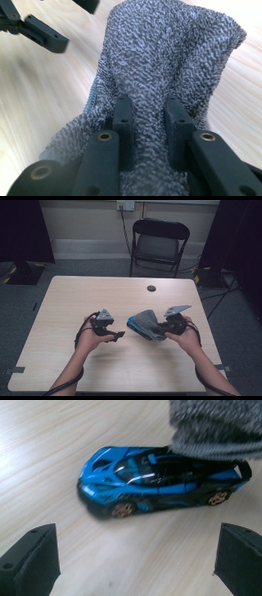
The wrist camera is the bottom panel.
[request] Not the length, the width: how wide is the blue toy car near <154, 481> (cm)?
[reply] 5.5 centimetres.
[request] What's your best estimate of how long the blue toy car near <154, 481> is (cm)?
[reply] 15.2 centimetres.
